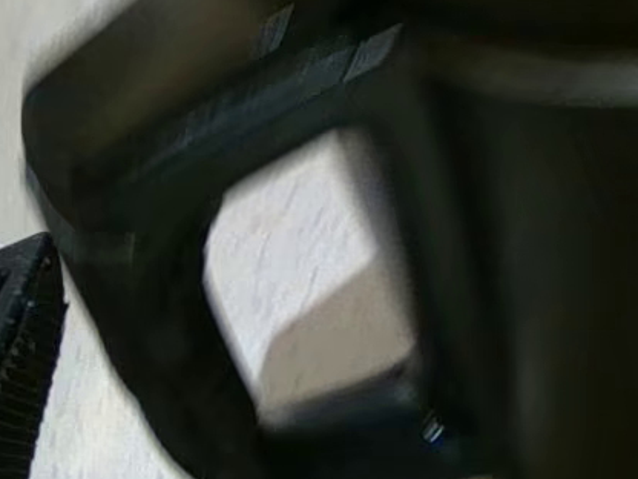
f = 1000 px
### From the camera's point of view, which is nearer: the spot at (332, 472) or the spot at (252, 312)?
spot at (332, 472)

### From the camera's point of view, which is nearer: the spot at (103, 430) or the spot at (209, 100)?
spot at (209, 100)

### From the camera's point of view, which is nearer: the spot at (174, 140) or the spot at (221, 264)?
spot at (174, 140)

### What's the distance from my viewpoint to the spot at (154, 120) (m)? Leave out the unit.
0.134

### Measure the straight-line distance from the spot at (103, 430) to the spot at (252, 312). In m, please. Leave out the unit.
0.065

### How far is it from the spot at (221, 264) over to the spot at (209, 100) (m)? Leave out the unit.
0.230

